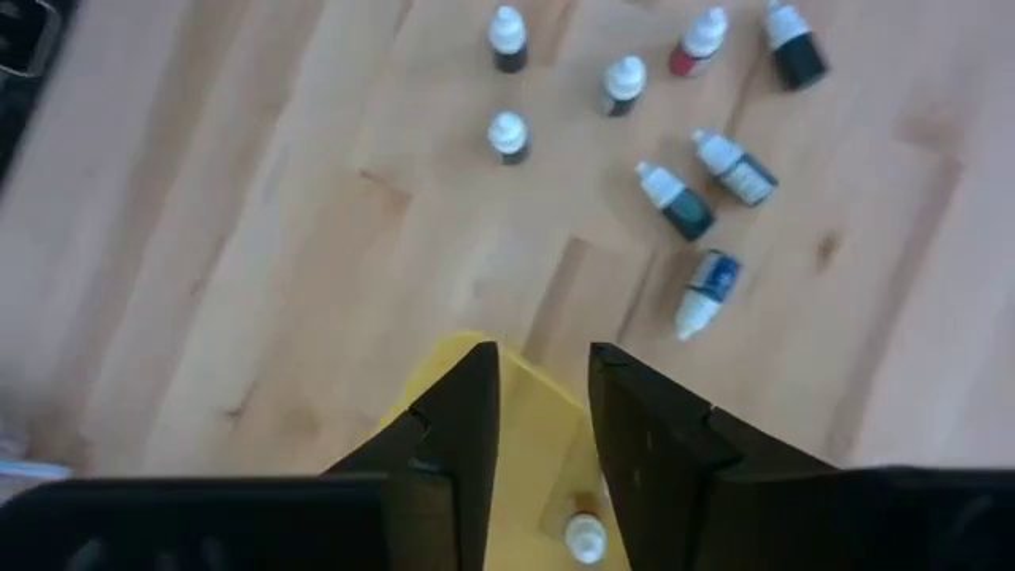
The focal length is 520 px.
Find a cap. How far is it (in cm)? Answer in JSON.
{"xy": [625, 73], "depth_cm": 24.0}
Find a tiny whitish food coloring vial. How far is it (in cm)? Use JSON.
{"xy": [738, 172], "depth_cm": 25.7}
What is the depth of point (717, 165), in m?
0.261
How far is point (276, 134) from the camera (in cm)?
29.1
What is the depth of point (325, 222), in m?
0.289
